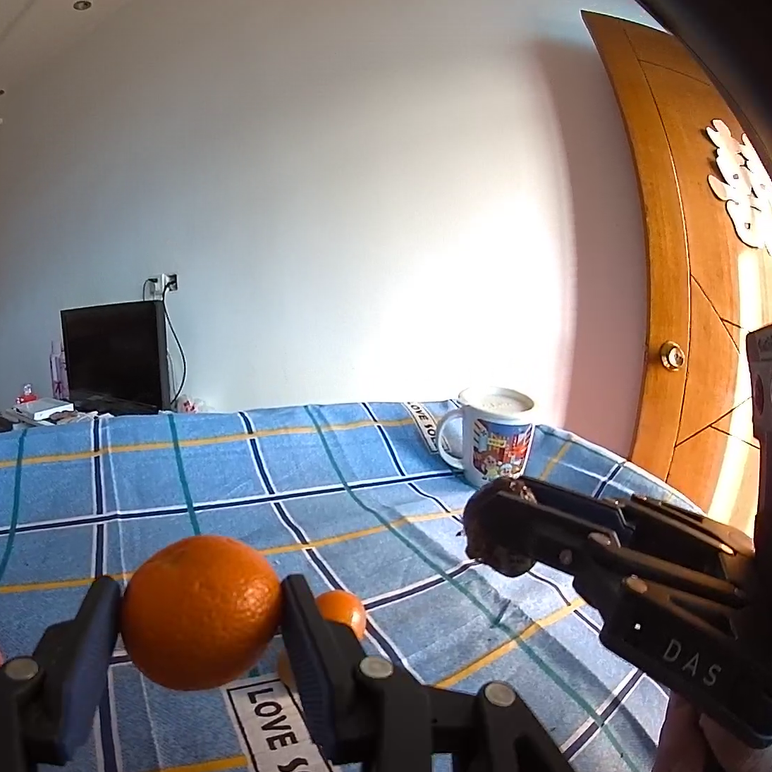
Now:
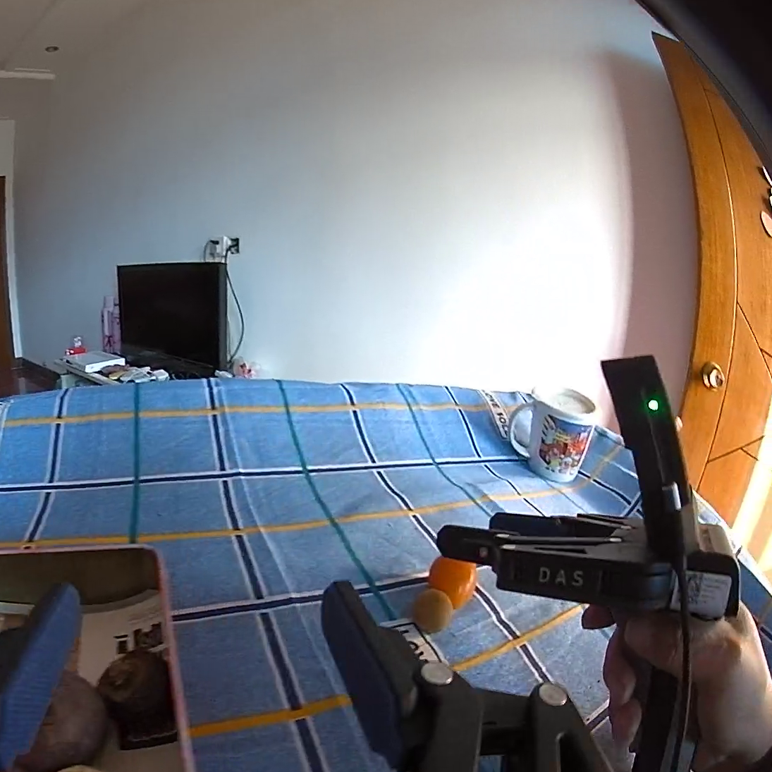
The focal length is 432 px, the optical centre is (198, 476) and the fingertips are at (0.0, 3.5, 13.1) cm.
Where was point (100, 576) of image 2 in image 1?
out of view
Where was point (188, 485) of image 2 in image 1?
[62, 531]
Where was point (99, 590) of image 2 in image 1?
out of view
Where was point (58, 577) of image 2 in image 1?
out of view
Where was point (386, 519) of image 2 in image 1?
[272, 556]
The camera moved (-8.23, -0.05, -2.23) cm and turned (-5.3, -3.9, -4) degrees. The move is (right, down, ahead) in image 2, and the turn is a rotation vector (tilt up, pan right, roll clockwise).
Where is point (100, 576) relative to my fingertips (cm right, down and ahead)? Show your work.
In image 1: out of view, so can't triangulate
Estimated depth ≈ 23.7 cm
Right of the camera ≈ -5.6 cm
Down from the camera ≈ 5.7 cm
Offset = (right, down, depth) − fingertips = (-5.6, 5.7, 23.7) − (0.0, 3.5, 13.1) = (-5.6, 2.2, 10.6) cm
Between the fingers? no
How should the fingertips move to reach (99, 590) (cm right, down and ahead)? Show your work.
In image 1: out of view, so can't triangulate
Estimated depth ≈ 24.2 cm
Right of the camera ≈ -5.8 cm
Down from the camera ≈ 6.6 cm
Offset = (right, down, depth) − fingertips = (-5.8, 6.6, 24.2) − (0.0, 3.5, 13.1) = (-5.8, 3.1, 11.1) cm
Between the fingers? no
